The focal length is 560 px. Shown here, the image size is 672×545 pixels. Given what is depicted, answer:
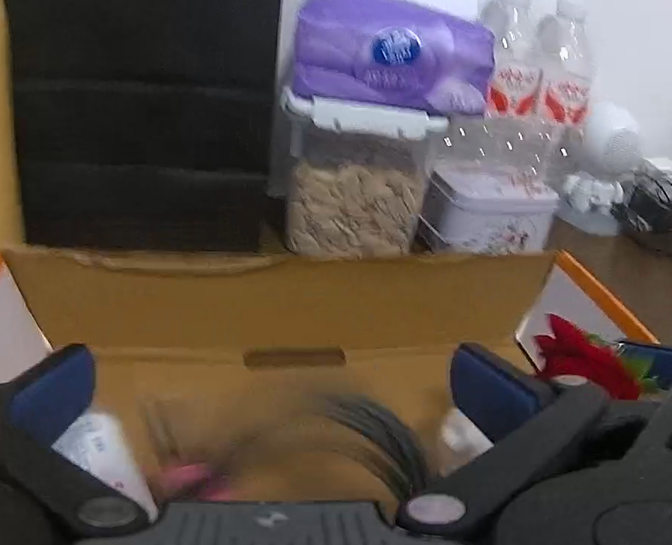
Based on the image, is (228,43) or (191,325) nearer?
(191,325)

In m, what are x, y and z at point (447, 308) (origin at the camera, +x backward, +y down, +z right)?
(-0.335, 0.023, 0.068)

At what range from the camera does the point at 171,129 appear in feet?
1.225

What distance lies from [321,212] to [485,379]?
11.79 inches

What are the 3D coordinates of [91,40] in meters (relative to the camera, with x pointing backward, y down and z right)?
(-0.332, -0.157, -0.165)

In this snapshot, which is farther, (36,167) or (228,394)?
(36,167)

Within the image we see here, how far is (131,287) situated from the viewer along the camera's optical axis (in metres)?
0.277

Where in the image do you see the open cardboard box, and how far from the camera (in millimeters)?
(279, 302), 303 millimeters

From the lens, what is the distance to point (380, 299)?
318 millimetres

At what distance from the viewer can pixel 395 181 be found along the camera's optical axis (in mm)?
403

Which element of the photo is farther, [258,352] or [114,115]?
[114,115]

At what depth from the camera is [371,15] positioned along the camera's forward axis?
0.347 metres

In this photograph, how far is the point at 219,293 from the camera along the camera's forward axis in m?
0.291

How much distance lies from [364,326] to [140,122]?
8.23 inches

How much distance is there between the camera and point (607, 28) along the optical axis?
514 millimetres

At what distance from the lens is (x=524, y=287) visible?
34.3 centimetres

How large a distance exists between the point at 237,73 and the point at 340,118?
7.7 centimetres
